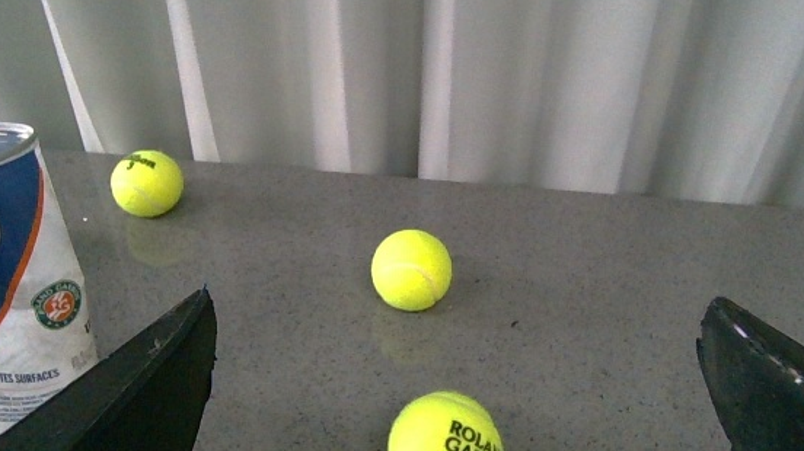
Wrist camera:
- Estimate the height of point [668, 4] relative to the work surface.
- 21.4 cm
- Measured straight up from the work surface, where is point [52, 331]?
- 11.0 cm
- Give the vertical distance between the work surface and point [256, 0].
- 19.4 cm
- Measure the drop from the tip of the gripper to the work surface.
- 27.3 cm
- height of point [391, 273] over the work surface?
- 4.6 cm
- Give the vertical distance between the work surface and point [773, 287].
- 0.0 cm
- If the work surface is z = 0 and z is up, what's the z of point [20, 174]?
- 20.4 cm
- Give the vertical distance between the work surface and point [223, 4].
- 19.3 cm
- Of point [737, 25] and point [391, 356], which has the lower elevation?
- Point [391, 356]
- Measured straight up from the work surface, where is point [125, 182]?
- 4.9 cm
